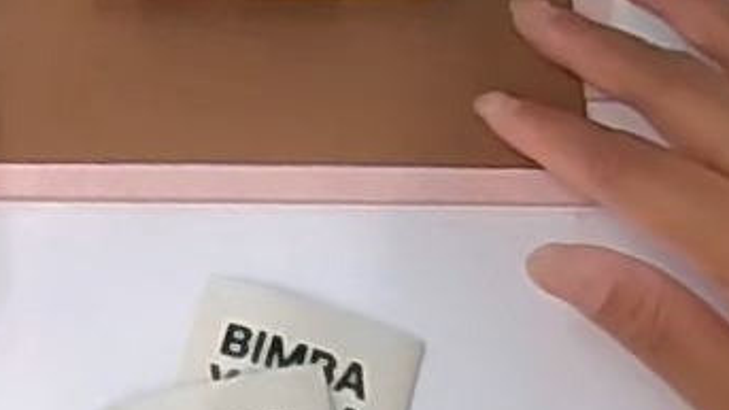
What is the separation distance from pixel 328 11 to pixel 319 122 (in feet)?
0.106

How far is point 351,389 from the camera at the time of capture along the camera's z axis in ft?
0.987

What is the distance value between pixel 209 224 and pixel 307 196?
2.7cm

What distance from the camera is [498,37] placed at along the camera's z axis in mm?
339

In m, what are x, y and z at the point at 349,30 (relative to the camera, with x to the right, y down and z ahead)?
(-0.004, -0.049, 0.338)

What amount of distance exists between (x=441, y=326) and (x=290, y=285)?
0.040 m

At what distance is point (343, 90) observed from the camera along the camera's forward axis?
335 mm

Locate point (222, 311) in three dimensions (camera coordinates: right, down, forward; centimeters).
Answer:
(-3.7, 2.7, 30.5)

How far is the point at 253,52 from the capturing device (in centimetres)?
33.7

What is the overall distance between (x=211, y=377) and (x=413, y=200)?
73mm

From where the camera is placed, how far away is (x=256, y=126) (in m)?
0.330

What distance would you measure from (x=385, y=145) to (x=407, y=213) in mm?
21

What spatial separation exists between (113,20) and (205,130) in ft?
0.138

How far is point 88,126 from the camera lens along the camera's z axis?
0.324m

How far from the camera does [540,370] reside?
31.0 centimetres

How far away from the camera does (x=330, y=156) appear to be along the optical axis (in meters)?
0.329

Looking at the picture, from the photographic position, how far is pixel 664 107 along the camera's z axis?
310 mm

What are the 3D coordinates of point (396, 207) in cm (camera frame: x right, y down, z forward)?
(0.8, 0.0, 32.3)
